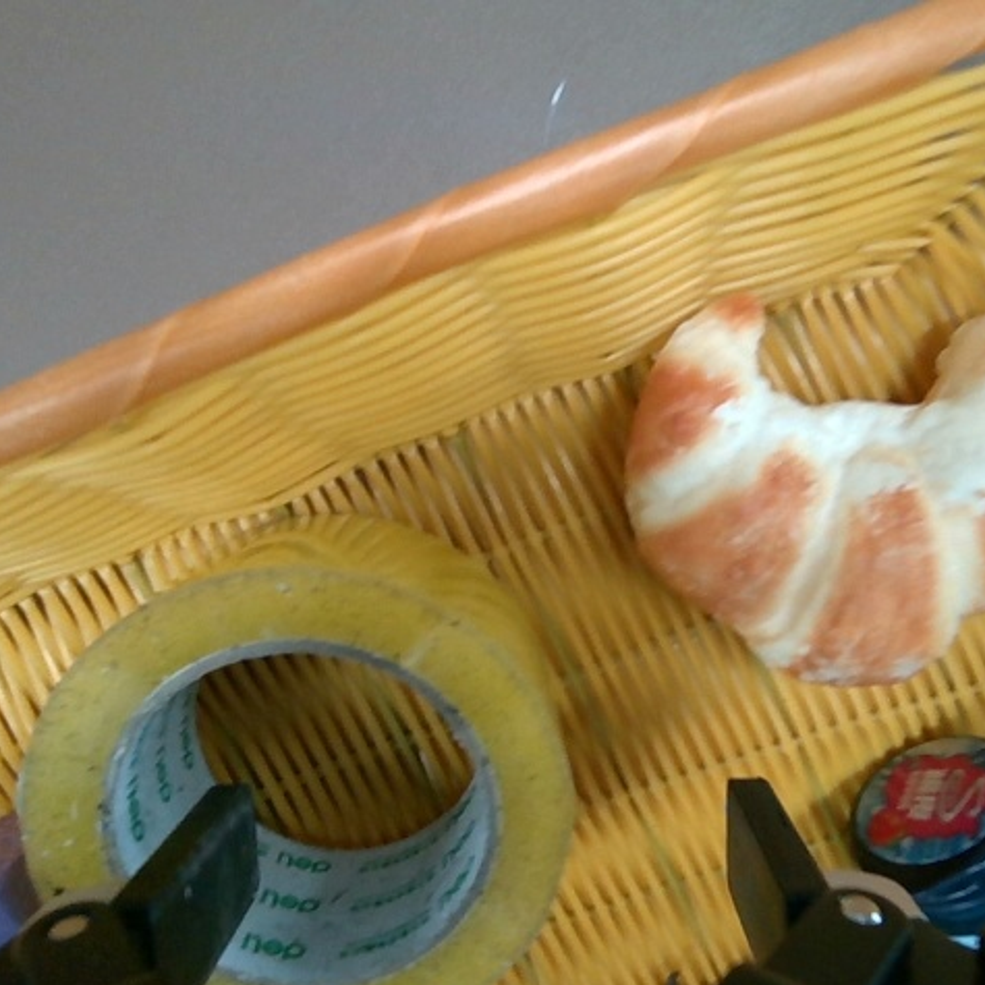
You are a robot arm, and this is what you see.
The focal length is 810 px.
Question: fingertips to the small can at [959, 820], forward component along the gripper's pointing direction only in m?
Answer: The small can at [959, 820]: 0.021 m.

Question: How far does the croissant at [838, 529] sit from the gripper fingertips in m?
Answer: My estimate: 0.088 m.

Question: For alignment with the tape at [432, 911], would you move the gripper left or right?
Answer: Left for the tape at [432, 911].

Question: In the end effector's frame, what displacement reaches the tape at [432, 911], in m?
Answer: You'd move 0.015 m to the left, 0.036 m down and 0.015 m forward.

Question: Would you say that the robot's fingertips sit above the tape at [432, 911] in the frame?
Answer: Yes.

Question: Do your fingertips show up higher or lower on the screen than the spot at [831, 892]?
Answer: The fingertips are higher in the image.

